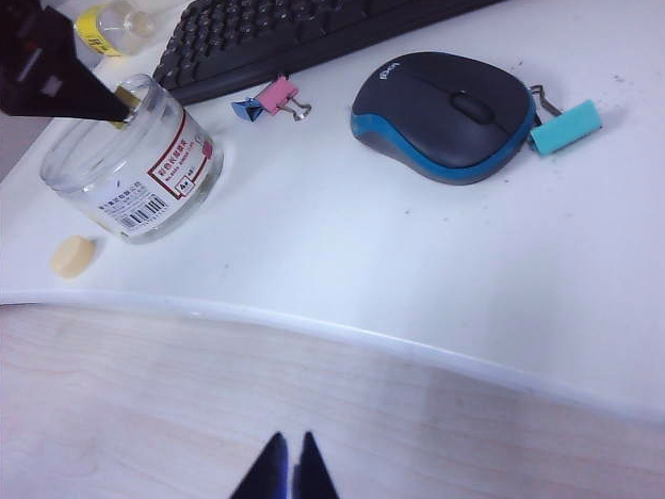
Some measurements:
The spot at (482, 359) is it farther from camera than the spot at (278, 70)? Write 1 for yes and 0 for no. 0
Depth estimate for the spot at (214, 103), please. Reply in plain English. The spot at (214, 103) has a depth from the camera of 41.9 centimeters.
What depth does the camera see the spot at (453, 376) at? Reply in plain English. The camera is separated from the spot at (453, 376) by 23.2 centimeters.
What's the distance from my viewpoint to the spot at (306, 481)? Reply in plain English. Measured from the camera, the spot at (306, 481) is 8.2 centimeters away.
